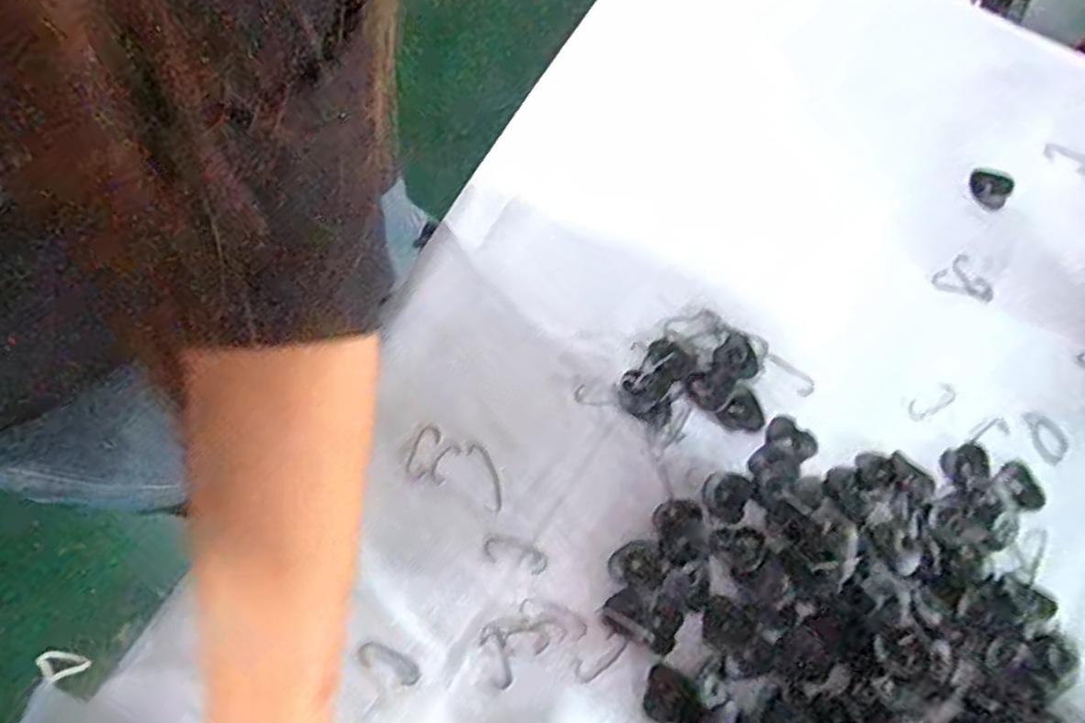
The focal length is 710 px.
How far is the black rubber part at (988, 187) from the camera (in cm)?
60.4
